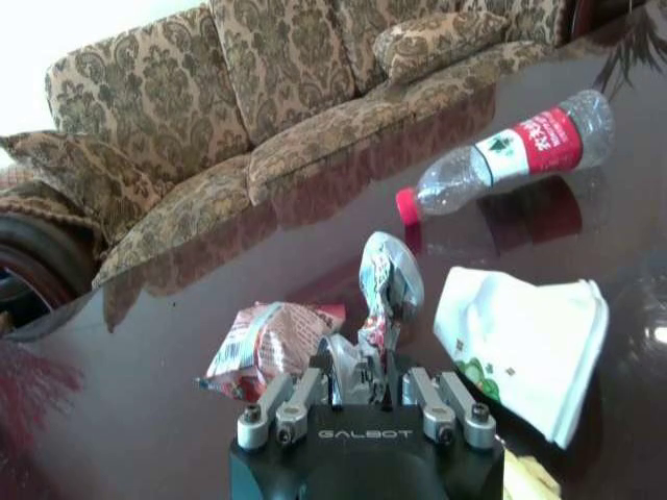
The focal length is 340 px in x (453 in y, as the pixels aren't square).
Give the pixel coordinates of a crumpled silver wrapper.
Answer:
(389, 278)

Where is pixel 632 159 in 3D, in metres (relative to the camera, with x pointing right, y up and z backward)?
(0.322, 0.079, -0.366)

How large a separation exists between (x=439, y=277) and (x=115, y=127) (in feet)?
5.33

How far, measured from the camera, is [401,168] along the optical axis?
58.1 centimetres

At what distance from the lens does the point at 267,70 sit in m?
1.54

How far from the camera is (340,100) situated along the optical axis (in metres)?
1.60

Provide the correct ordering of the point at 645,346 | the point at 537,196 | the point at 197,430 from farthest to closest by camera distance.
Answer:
1. the point at 537,196
2. the point at 197,430
3. the point at 645,346

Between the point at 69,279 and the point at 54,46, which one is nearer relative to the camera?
the point at 69,279

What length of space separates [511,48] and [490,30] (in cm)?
9.9

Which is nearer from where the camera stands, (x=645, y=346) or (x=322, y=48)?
(x=645, y=346)

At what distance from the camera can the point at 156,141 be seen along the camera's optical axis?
1503mm

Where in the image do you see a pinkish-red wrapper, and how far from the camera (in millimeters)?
(274, 343), 257 millimeters

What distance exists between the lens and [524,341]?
209 millimetres

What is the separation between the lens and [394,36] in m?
1.38

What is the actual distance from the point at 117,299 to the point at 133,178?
0.83 meters

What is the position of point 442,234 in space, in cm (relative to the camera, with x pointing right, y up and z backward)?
(12.0, 1.9, -38.3)

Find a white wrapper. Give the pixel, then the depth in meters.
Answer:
[521, 339], 0.210 meters

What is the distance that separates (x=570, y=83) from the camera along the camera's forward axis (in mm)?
597

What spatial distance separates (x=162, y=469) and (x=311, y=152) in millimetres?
897

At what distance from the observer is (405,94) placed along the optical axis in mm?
1247
